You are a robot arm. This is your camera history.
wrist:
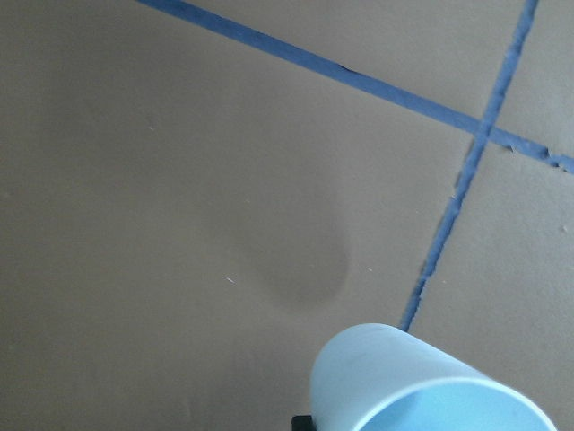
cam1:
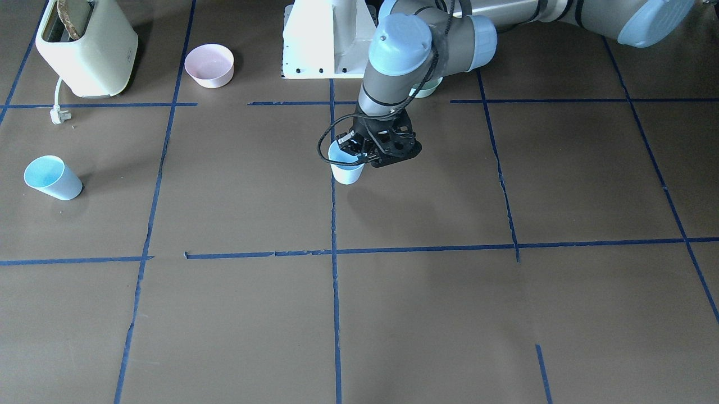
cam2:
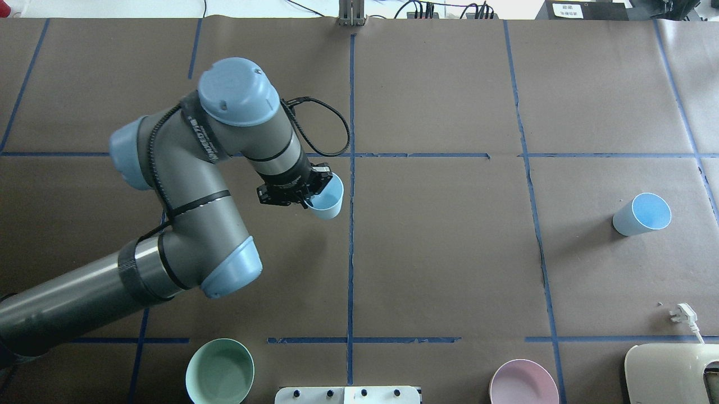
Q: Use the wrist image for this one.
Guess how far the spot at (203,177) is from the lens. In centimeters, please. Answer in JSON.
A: {"estimate_cm": 25.6}
